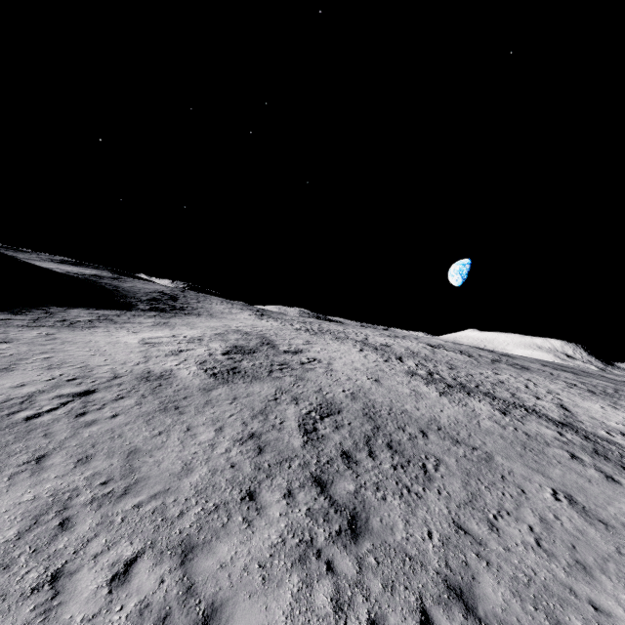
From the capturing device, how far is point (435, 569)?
711 cm

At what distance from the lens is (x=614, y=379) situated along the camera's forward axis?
6156cm

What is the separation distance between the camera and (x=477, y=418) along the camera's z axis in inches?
693

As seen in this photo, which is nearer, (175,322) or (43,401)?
(43,401)

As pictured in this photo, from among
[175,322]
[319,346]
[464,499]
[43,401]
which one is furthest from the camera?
[175,322]

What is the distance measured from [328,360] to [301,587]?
2067 cm

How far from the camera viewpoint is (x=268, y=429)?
12.4m

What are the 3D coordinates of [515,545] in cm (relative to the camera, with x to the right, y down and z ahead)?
(534, 614, 824)

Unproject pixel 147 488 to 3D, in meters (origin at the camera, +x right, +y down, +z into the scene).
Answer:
(-4.28, 4.59, 8.13)

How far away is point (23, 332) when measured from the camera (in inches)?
840

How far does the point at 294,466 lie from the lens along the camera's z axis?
10.2 meters

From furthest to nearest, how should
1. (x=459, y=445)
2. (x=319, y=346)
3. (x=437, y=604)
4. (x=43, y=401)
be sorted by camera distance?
(x=319, y=346)
(x=459, y=445)
(x=43, y=401)
(x=437, y=604)

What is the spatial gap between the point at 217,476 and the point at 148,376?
893 cm

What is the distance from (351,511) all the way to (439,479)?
399 centimetres

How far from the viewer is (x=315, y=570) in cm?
662

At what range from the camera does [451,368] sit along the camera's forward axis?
3281cm

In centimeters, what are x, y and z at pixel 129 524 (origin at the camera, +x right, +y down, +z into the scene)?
(-409, 474, 697)

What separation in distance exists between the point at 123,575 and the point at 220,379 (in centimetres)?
1159

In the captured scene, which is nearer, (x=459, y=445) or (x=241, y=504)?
(x=241, y=504)

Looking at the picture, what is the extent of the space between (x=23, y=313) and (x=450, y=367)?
40.6 metres

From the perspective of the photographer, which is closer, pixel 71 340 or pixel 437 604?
pixel 437 604

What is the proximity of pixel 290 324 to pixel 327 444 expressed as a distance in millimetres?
45586

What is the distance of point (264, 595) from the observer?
5949 mm
